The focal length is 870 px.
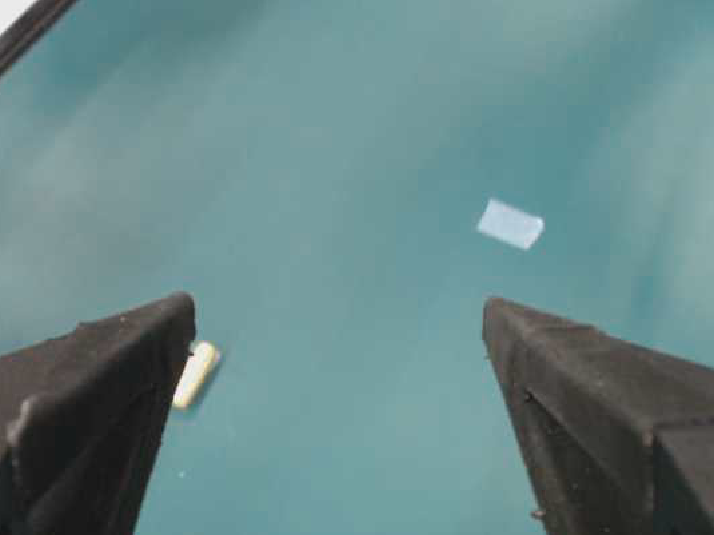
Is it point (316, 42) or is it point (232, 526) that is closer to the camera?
point (232, 526)

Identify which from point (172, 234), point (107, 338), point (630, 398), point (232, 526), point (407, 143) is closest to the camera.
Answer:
point (630, 398)

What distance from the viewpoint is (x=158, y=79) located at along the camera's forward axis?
373 millimetres

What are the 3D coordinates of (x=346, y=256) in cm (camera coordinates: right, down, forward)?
(-0.4, -0.4, 36.2)

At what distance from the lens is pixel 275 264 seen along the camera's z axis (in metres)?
0.351

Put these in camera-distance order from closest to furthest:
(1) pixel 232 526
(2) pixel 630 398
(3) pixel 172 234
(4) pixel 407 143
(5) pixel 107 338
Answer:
1. (2) pixel 630 398
2. (5) pixel 107 338
3. (1) pixel 232 526
4. (3) pixel 172 234
5. (4) pixel 407 143

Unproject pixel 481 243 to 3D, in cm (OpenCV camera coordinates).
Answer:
(5.5, -1.1, 38.4)

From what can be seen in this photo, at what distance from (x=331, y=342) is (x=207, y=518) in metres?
0.083

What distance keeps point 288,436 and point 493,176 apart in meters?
0.158

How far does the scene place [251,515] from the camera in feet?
1.007

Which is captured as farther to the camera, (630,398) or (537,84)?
(537,84)

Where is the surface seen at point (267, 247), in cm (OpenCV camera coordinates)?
(-3.7, -0.8, 35.4)

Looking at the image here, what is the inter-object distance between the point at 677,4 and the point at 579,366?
0.435 metres

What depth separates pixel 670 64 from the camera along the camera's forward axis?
0.466 m

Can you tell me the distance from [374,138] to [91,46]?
128 mm

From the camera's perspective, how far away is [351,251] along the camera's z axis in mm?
364

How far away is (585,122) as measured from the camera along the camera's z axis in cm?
43.2

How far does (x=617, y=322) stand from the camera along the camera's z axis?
38.6 cm

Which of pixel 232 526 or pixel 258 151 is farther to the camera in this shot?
pixel 258 151

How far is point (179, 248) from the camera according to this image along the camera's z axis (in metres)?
0.342

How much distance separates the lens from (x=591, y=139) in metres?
0.428

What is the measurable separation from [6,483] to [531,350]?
0.076m

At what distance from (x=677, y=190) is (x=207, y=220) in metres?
0.233
